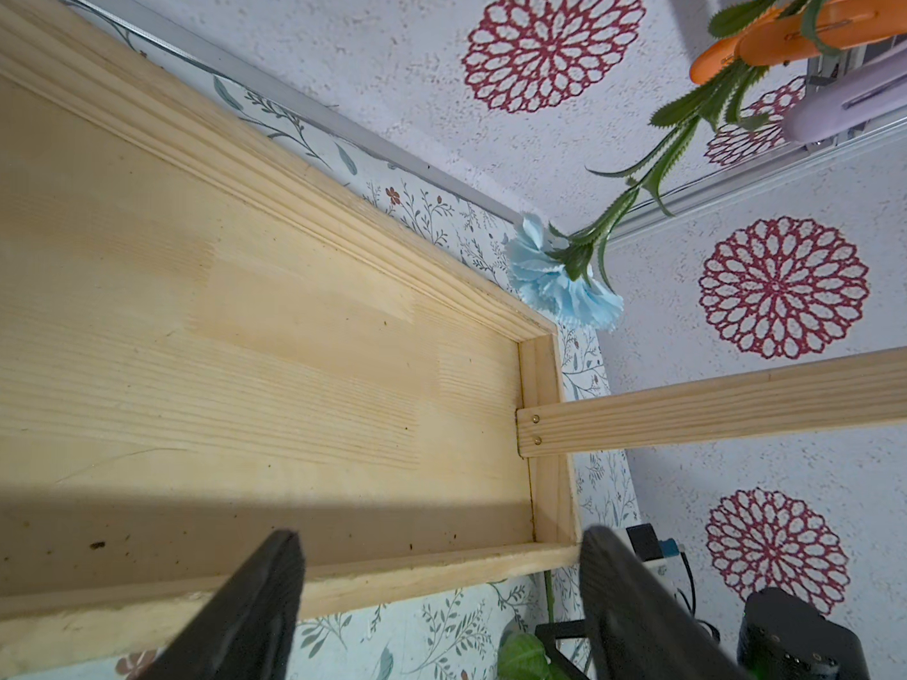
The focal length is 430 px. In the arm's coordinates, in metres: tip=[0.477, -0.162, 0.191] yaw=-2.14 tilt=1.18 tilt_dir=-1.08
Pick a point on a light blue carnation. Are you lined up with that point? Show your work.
Light blue carnation: pixel (581, 304)
Spot straight below the gripper: (161, 546)
Offset right in the image ≈ 0.126 m
Offset up in the image ≈ 0.111 m
Image right, in the arm's axes = (cos(yaw), sin(yaw)) = (cos(-2.14), sin(-2.14)) = (-0.539, -0.842)
Image up, in the arm's axes = (-sin(yaw), cos(yaw)) = (0.842, -0.539)
Move = offset right × image right + offset up × image up = 0.126 × (-0.539, -0.842) + 0.111 × (0.842, -0.539) = (0.026, -0.166) m
New position = tip + move = (0.477, -0.162) + (0.026, -0.166) = (0.503, -0.328) m
Length of the move = √(0.026² + (-0.166)²) = 0.168 m
Lined up (within 0.02 m)? 0.168 ≥ 0.02, so no
